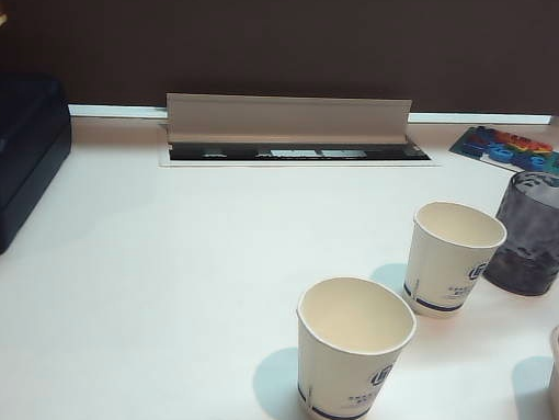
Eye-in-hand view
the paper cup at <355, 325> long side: 4 in.
